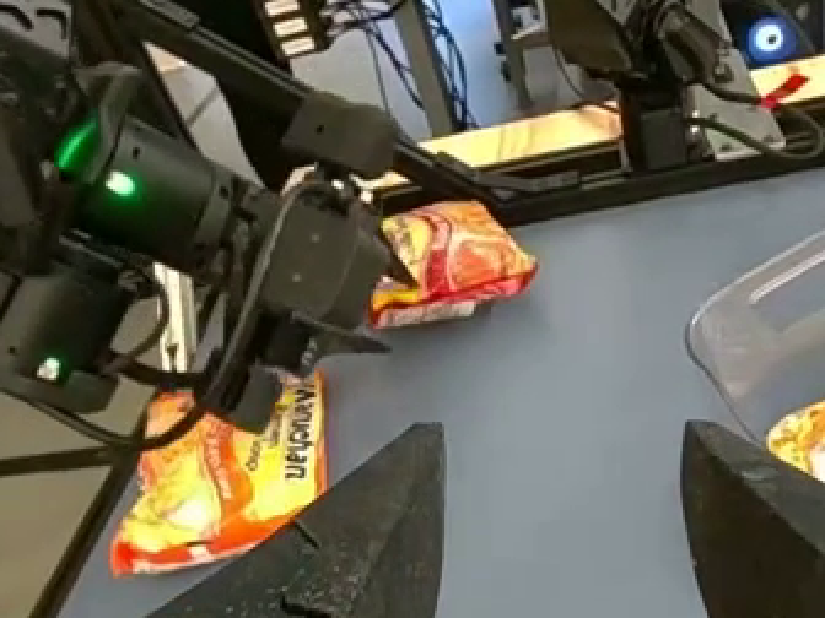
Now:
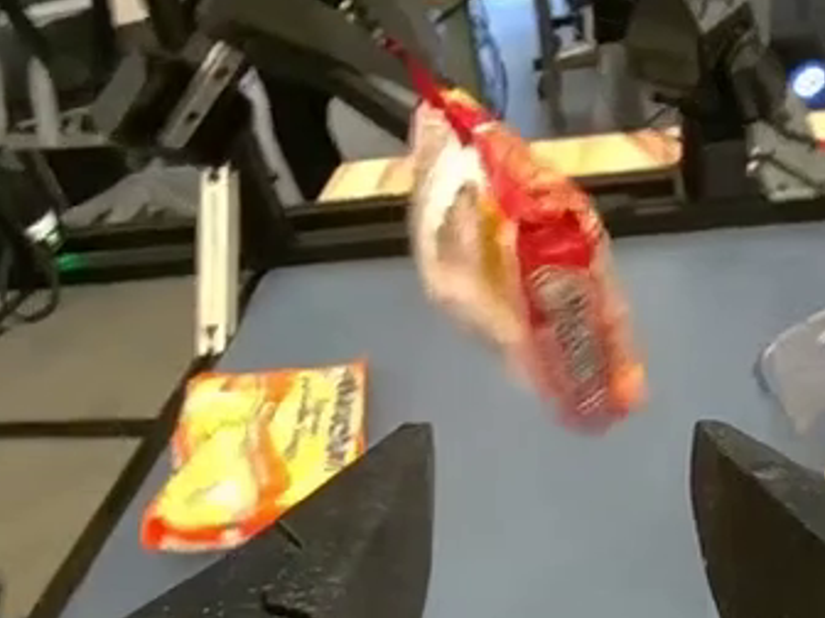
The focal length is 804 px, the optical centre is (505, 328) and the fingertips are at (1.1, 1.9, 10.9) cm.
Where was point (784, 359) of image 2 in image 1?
[713, 324]
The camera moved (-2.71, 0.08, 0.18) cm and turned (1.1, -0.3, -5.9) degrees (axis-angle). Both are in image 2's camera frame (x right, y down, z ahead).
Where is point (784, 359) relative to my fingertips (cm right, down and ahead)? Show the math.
Match in image 1: (713, 324)
Lens distortion: small
Without the rotation = (713, 324) rotated by (-1.1, 0.3, 5.9) degrees = (716, 361)
Parallax in x = 716 - 784 = -68 px
Pixels from centre = 716 - 505 = 211 px
Depth = (focal length * move right - pixels from centre * move ahead) / parallax = (804 * (-2.71) - 211 * 0.18) / (-68) = (-2178.84 - 37.98) / (-68) = -2216.82 / (-68) = 32.6 cm
Right of the camera = (x - centre x) * depth / focal length = (784 - 505) * 32.6 / 804 = 11.3 cm
Down from the camera = (y - centre y) * depth / focal length = (359 - 328) * 32.6 / 804 = 1.3 cm
Offset = (right, down, depth) - fingertips = (11.3, 1.3, 32.6) - (1.1, 1.9, 10.9) = (10.2, -0.6, 21.7) cm
Between the fingers? no
